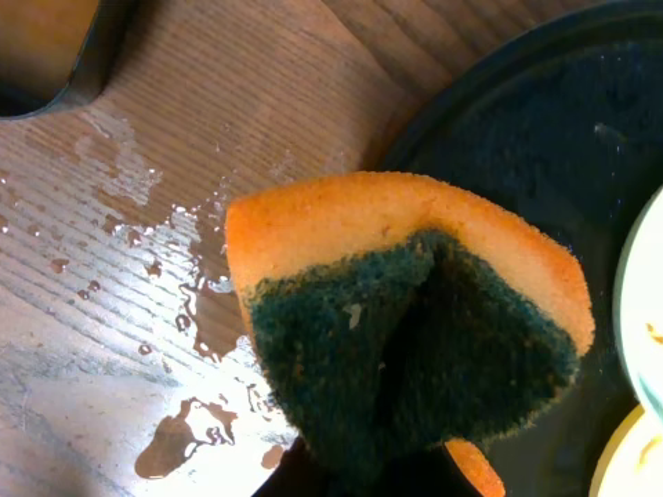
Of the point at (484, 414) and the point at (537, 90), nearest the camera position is the point at (484, 414).
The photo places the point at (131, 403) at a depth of 233 millimeters.
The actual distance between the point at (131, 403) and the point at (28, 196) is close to 109 millimeters.
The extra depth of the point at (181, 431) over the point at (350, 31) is 33 millimeters.
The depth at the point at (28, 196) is 210 millimeters.
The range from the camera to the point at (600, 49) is 204 millimeters.
